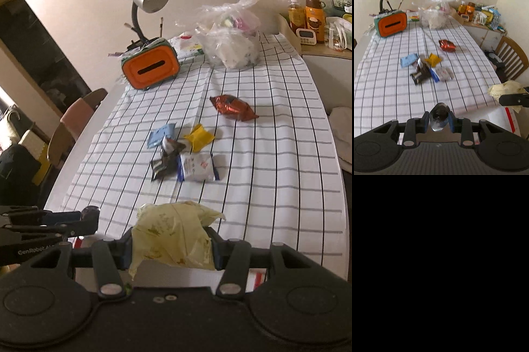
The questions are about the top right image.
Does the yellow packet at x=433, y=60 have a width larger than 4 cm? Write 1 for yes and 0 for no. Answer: 1
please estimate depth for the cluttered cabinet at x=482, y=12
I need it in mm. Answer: Maybe 723 mm.
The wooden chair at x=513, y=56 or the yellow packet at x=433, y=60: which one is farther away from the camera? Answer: The wooden chair, I'd say.
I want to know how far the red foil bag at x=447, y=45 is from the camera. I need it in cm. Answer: 41.9 cm, roughly.
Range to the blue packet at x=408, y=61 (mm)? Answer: The camera is 401 mm from the blue packet at x=408, y=61.
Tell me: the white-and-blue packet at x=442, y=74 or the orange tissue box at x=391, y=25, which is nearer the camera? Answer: Going with the white-and-blue packet.
